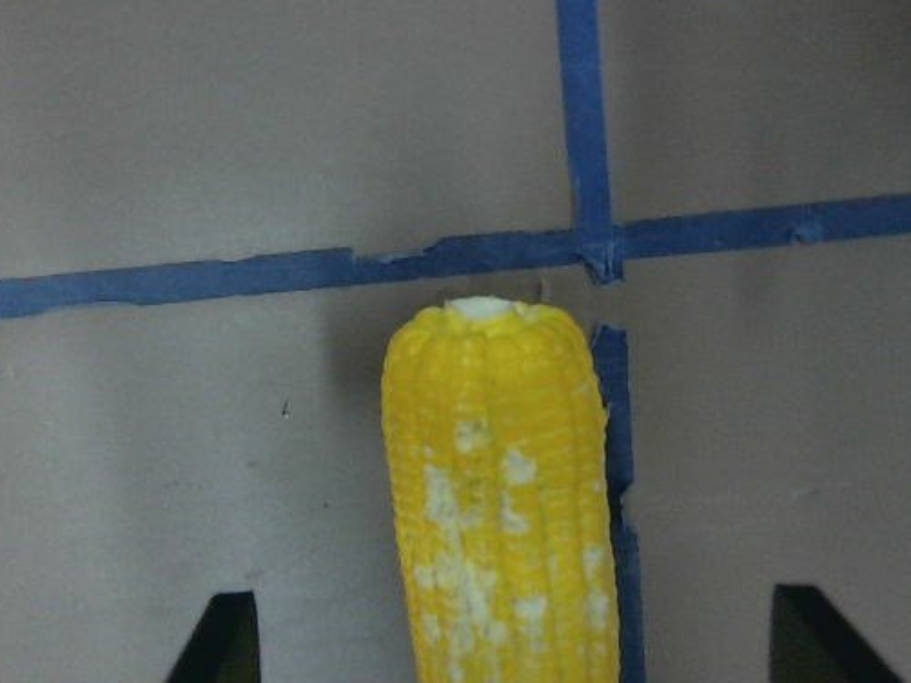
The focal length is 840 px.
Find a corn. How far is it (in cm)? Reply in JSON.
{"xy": [492, 405], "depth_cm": 16.9}
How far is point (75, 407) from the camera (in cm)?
22.0
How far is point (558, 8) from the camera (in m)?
0.201
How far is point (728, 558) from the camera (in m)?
0.227
